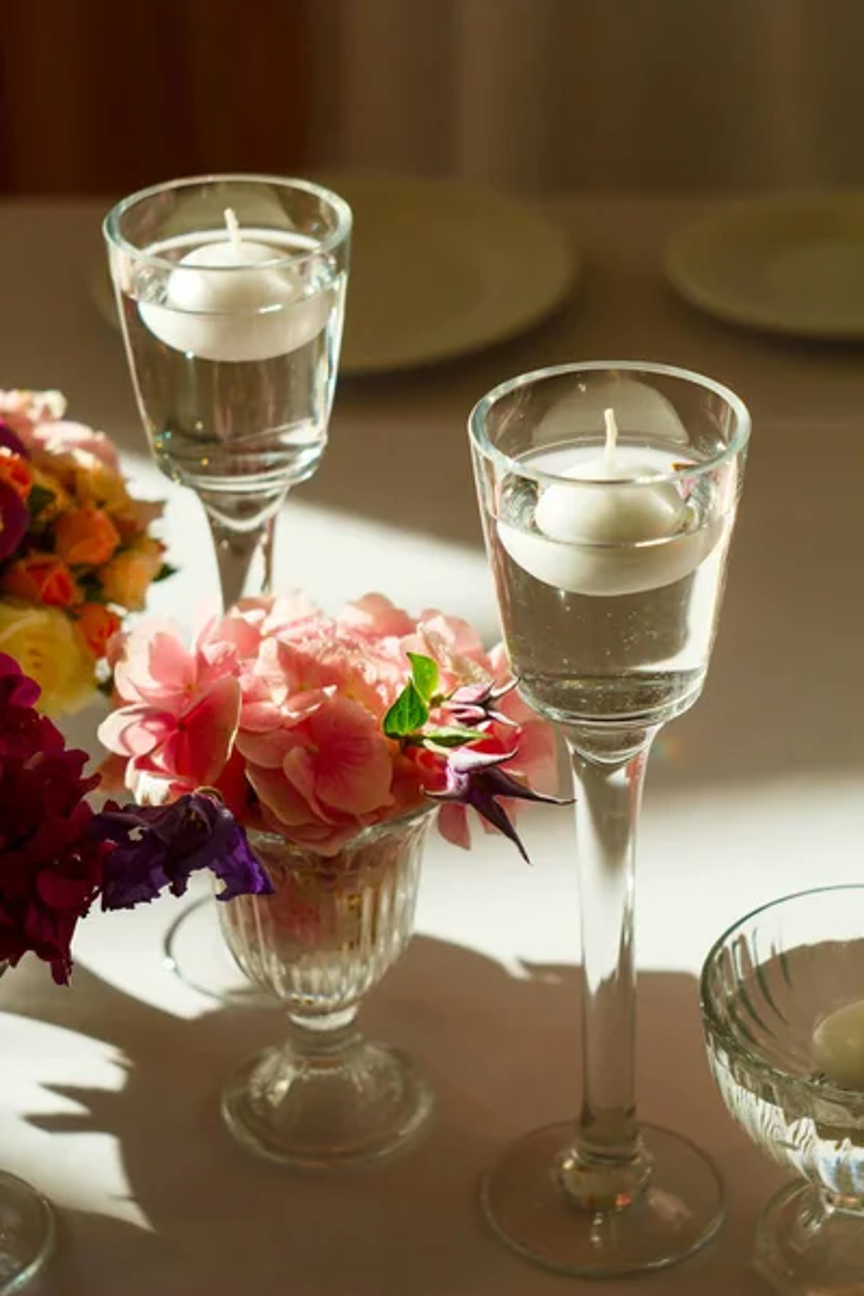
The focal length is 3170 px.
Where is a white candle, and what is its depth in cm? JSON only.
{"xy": [610, 525], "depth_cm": 75.6}
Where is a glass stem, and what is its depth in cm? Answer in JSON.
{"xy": [605, 964], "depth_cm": 83.5}
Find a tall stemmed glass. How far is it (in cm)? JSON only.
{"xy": [605, 687], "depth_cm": 78.2}
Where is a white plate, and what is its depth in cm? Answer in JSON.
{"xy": [437, 271], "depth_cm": 139.4}
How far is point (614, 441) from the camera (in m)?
0.79
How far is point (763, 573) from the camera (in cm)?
114.0
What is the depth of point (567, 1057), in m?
0.90
